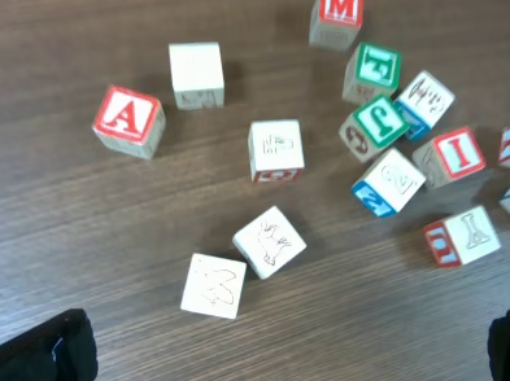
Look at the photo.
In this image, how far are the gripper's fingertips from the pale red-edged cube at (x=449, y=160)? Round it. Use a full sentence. The fingertips are 21 cm from the pale red-edged cube at (x=449, y=160).
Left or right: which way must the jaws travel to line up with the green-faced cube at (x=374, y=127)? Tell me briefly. I'd say right.
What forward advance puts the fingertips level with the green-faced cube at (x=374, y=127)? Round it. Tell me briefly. The green-faced cube at (x=374, y=127) is 18 cm ahead.
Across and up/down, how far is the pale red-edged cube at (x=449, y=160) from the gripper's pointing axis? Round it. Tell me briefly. Go 10 cm right and 3 cm down.
